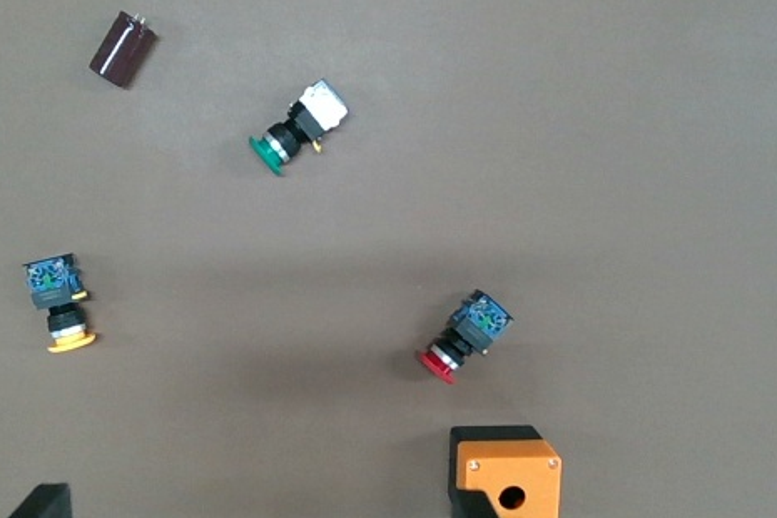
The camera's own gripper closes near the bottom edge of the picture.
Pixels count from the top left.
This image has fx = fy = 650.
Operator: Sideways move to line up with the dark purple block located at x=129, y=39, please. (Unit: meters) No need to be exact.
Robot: left: 0.12 m
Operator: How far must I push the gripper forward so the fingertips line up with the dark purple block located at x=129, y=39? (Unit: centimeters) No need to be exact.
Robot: 36 cm
